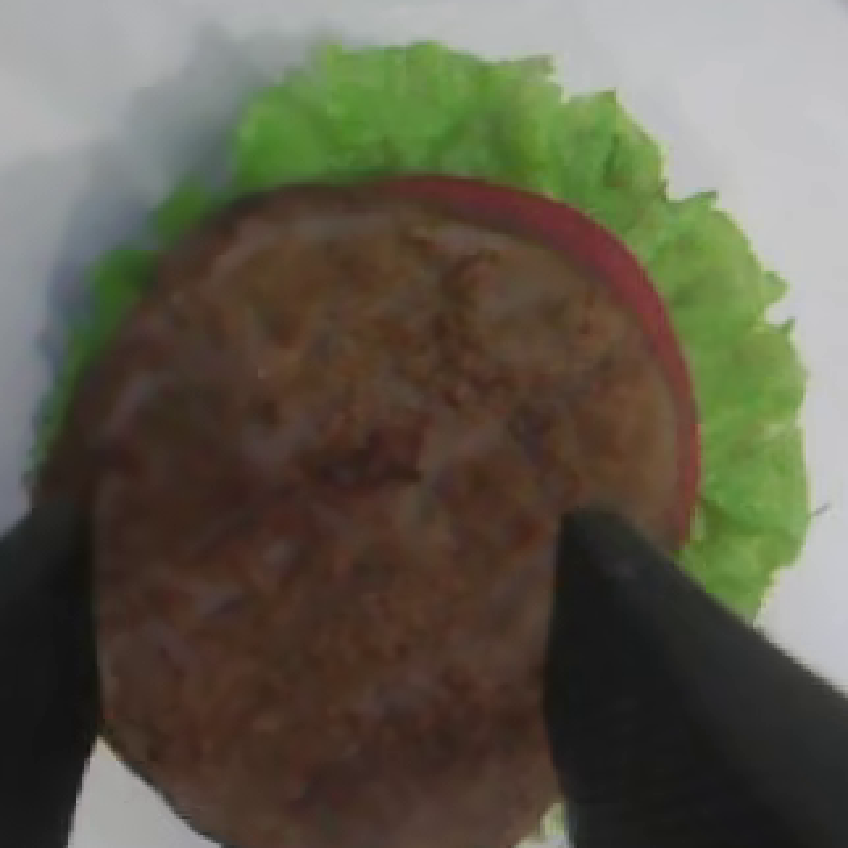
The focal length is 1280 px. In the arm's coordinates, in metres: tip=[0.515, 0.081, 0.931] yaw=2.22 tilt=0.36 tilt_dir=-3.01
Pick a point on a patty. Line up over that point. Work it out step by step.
Patty: pixel (393, 543)
Where the gripper would land: (281, 607)
Gap right in the image ≈ 0.014 m
Gap up in the image ≈ 0.007 m
Image right, in the arm's axes = (cos(yaw), sin(yaw)) = (cos(2.22), sin(2.22)) = (-0.605, 0.797)
Image up, in the arm's axes = (-sin(yaw), cos(yaw)) = (-0.797, -0.605)
Move = gap right × image right + gap up × image up = 0.014 × (-0.605, 0.797) + 0.007 × (-0.797, -0.605) = (-0.014, 0.007) m
New position = tip + move = (0.515, 0.081) + (-0.014, 0.007) = (0.501, 0.088) m
Distance to move = √((-0.014)² + 0.007²) = 0.016 m
Lined up before the move (within 0.02 m)? 0.016 < 0.02, so yes
